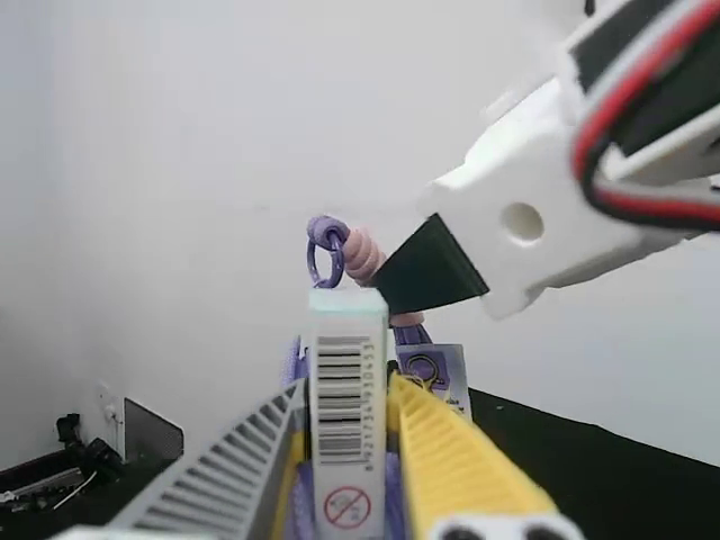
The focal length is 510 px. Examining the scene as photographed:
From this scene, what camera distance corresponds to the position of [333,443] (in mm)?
120

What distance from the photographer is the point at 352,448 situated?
0.121 metres

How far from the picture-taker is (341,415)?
0.120 meters
